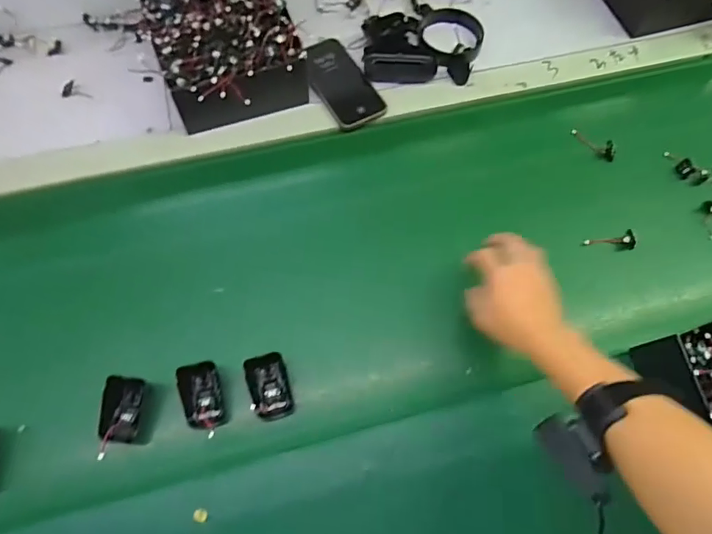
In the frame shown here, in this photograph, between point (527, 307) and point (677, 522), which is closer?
point (677, 522)

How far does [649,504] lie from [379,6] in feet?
2.480

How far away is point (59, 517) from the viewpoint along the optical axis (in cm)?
57.3

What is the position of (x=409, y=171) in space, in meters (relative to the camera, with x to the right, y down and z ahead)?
(0.097, -0.176, 0.897)

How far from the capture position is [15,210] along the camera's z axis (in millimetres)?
657

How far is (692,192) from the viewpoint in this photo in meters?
0.701

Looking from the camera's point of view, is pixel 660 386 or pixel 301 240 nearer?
pixel 660 386

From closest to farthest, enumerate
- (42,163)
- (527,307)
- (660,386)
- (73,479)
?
(527,307) → (660,386) → (73,479) → (42,163)

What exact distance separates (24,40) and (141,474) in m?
0.658

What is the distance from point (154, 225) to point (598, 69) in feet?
2.412

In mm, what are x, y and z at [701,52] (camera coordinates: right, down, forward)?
(555, -345, 794)

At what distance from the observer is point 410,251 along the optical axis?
0.914 m

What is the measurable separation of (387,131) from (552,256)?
358 mm

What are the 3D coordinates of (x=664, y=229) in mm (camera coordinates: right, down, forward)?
(449, -55, 720)

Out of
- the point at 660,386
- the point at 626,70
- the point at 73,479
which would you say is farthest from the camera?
the point at 626,70

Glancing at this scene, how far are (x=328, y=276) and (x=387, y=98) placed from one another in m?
0.334

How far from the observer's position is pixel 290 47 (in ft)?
2.153

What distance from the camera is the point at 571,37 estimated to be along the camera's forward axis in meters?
0.800

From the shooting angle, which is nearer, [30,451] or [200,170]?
[30,451]

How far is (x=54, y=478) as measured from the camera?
57.2 centimetres

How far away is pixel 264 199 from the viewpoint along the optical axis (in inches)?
32.85

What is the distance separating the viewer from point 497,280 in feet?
1.672

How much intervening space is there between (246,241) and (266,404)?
0.360 m
